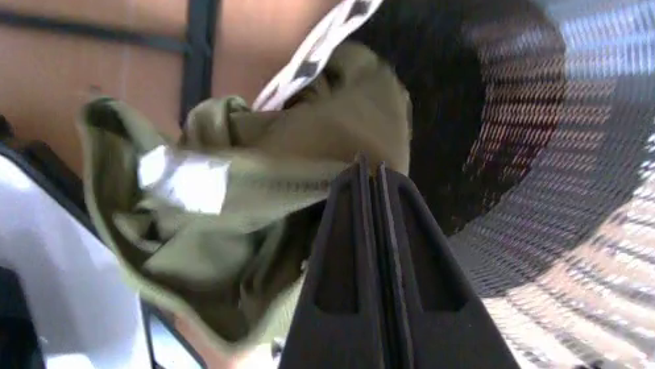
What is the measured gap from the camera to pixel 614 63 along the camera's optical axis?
1.692 ft

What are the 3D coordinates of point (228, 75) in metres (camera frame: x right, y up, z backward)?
(-0.136, 0.150, -0.601)

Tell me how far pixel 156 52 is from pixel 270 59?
15.1cm

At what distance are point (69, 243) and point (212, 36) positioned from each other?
0.334m

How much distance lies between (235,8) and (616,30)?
0.483m

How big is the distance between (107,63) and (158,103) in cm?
7.8

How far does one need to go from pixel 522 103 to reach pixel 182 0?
51.0 centimetres

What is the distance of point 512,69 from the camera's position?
65.5cm

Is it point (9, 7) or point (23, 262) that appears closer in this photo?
point (23, 262)

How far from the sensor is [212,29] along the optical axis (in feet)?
1.907

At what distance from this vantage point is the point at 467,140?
726 millimetres

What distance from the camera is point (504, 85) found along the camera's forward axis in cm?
67.7

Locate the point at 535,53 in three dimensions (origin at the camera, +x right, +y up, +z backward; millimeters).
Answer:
(302, 190, -611)

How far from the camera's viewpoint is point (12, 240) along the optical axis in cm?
36.3

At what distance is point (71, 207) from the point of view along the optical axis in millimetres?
373

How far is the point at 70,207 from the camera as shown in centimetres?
37.2

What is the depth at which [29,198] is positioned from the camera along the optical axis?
357 mm

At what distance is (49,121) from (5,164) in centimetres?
24.9

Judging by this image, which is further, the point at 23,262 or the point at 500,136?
the point at 500,136

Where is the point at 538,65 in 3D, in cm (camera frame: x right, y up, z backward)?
(30.9, 17.4, -61.6)

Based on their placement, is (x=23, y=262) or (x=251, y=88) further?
(x=251, y=88)
